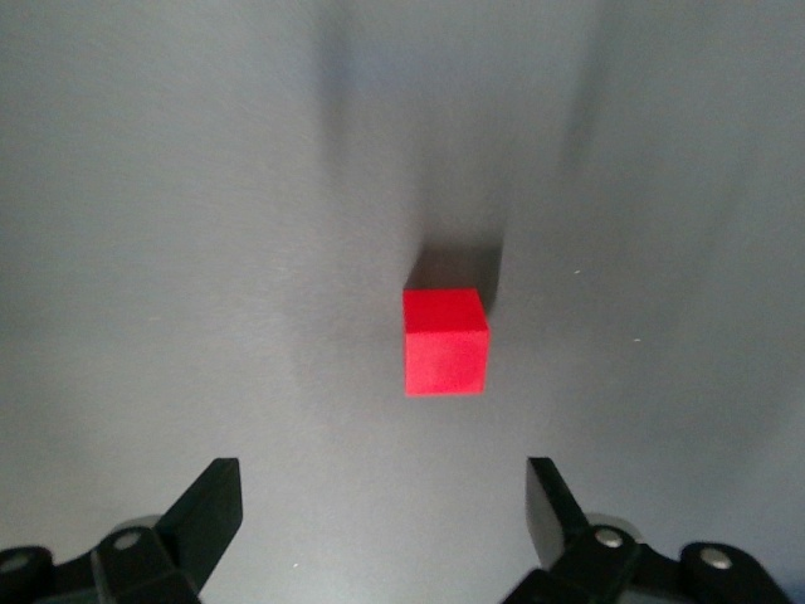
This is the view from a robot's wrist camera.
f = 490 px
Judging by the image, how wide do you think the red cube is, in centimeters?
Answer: 3.4 centimeters
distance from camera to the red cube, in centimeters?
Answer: 20.6 centimeters
